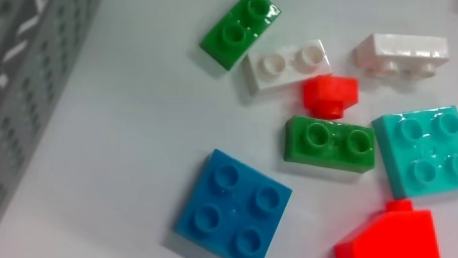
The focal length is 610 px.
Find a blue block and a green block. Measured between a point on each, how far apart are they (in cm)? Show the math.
Blue block: pixel (233, 223), depth ≈ 20.8 cm
Green block: pixel (241, 28), depth ≈ 23.3 cm
Difference across the image ≈ 6.7 cm
Depth difference = 23.3 - 20.8 = 2.5 cm
Distance = sqrt(difference across the image^2 + depth difference^2) = sqrt(6.7^2 + 2.5^2) = 7.2 cm
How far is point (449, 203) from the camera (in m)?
0.233
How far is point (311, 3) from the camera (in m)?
0.255
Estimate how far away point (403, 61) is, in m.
0.241
